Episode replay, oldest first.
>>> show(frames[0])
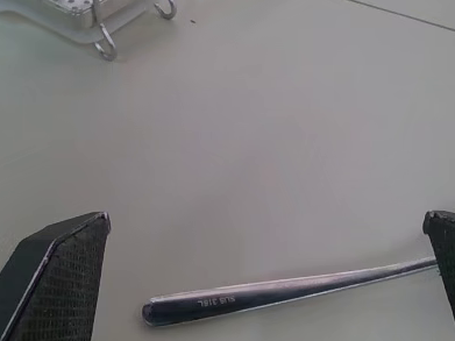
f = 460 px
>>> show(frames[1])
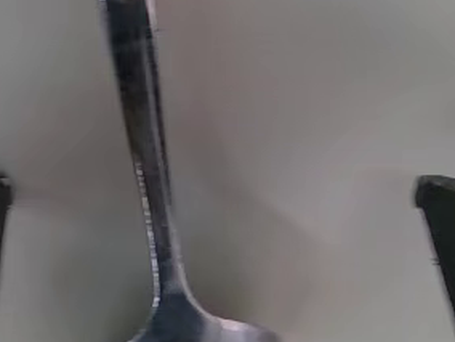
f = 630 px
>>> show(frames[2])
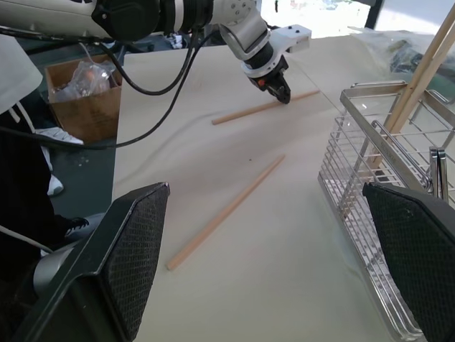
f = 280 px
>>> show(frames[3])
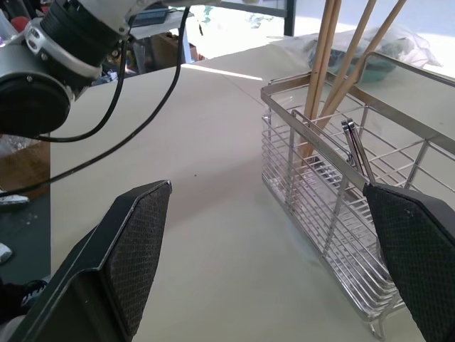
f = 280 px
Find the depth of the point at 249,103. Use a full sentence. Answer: The camera is separated from the point at 249,103 by 56.4 cm.
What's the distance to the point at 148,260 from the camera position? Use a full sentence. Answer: The z-distance from the camera to the point at 148,260 is 7.8 cm.
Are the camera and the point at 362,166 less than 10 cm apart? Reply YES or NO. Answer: NO
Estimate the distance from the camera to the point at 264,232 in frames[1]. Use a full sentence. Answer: Looking through the camera, the point at 264,232 in frames[1] is about 11.5 cm away.
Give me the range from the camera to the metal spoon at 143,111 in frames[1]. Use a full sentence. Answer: The range from the camera to the metal spoon at 143,111 in frames[1] is 9.2 cm.
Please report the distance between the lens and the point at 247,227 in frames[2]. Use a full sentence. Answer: In camera coordinates, the point at 247,227 in frames[2] has a depth of 33.1 cm.
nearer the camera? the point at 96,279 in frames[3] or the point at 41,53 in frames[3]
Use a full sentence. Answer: The point at 96,279 in frames[3] and the point at 41,53 in frames[3] differ in depth, and the closer of them is the point at 96,279 in frames[3].
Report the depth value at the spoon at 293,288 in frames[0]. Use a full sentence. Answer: Judging by eye, the spoon at 293,288 in frames[0] is 17.1 cm from the camera.
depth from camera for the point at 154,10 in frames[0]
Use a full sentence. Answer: Measured from the camera, the point at 154,10 in frames[0] is 29.3 cm away.
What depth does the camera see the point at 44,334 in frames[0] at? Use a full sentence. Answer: The distance between the lens and the point at 44,334 in frames[0] is 6.5 cm.
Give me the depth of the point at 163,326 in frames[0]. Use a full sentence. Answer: The depth at the point at 163,326 in frames[0] is 15.7 cm.
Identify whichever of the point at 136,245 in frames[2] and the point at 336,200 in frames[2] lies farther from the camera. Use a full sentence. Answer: Between the point at 336,200 in frames[2] and the point at 136,245 in frames[2], the one that lies farther from the camera is the point at 336,200 in frames[2].
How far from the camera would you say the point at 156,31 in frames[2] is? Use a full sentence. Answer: The point at 156,31 in frames[2] appears at a camera distance of 30.7 cm.
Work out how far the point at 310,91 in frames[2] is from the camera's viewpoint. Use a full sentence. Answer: The camera sees the point at 310,91 in frames[2] at a depth of 57.1 cm.
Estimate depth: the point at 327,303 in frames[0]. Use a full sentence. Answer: The point at 327,303 in frames[0] is at a depth of 16.7 cm.
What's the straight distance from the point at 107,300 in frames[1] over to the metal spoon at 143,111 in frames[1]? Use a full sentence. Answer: A straight line from the point at 107,300 in frames[1] to the metal spoon at 143,111 in frames[1] would be 3.9 cm long.
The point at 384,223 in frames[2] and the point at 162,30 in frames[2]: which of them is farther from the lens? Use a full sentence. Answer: Of the point at 384,223 in frames[2] and the point at 162,30 in frames[2], the camera is farther from the point at 162,30 in frames[2].
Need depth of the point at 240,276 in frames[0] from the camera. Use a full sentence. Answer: Along the camera's viewing axis, the point at 240,276 in frames[0] is 17.3 cm out.
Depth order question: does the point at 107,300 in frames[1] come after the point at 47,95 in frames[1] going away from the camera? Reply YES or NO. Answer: YES
